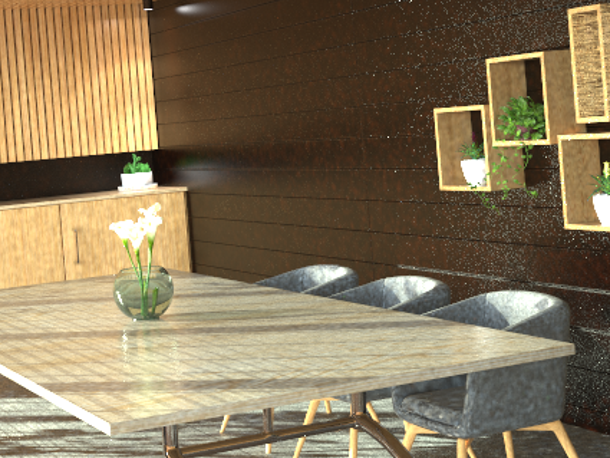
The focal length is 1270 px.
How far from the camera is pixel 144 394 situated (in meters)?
4.41

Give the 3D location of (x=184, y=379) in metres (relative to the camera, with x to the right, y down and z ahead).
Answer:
(-0.44, 0.54, 4.61)

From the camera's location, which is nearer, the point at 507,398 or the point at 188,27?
the point at 507,398

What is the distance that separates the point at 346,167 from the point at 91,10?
155 inches

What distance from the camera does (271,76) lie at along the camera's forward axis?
33.1 feet

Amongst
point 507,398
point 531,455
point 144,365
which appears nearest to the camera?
point 144,365

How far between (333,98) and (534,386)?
3.99 m

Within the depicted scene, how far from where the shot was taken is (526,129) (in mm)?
7057

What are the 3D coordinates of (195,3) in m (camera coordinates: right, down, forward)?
(-0.96, -2.00, 11.21)

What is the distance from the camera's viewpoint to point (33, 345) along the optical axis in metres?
5.57

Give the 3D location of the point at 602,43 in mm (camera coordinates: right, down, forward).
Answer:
(1457, -920, 6470)

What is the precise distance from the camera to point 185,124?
11.7 meters

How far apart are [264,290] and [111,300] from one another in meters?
0.83

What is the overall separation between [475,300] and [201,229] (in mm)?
5665

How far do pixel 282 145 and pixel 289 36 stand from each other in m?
0.88

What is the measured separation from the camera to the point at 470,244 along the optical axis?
26.4 feet

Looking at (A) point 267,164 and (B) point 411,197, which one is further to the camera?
(A) point 267,164

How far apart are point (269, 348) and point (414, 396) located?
3.67 ft

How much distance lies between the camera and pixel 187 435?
7.65m

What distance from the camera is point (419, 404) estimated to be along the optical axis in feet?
19.5

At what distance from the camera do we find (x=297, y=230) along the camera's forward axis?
10.00m

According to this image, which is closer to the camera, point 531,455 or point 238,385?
point 238,385

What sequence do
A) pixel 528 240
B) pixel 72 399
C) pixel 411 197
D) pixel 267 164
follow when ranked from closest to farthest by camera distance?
pixel 72 399 → pixel 528 240 → pixel 411 197 → pixel 267 164
